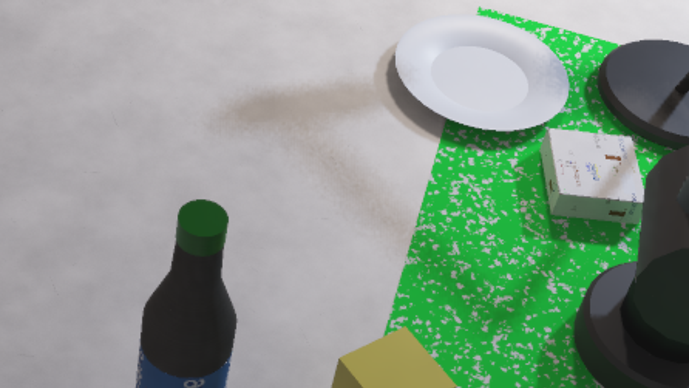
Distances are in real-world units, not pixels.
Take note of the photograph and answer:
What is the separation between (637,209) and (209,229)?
0.506 meters

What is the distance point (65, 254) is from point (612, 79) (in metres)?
0.549

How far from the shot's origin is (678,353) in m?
1.036

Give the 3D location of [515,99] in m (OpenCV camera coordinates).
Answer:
(0.158, -0.088, 1.278)

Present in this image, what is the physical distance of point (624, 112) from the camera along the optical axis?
4.176 feet

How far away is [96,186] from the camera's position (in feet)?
3.673

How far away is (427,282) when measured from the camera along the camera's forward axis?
1.106m

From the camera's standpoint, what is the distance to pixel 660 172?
1.021 metres

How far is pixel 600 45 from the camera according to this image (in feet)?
4.474

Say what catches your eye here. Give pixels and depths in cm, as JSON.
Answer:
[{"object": "plate", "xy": [482, 71], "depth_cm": 129.9}, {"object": "bottle", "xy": [186, 351], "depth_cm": 84.2}, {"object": "box", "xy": [592, 176], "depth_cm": 118.6}]

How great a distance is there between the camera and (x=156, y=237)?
3.581 feet

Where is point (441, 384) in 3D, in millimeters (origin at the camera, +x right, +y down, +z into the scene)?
(67, 132, 960)

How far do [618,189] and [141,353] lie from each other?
48.8 centimetres

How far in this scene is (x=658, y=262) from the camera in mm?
955
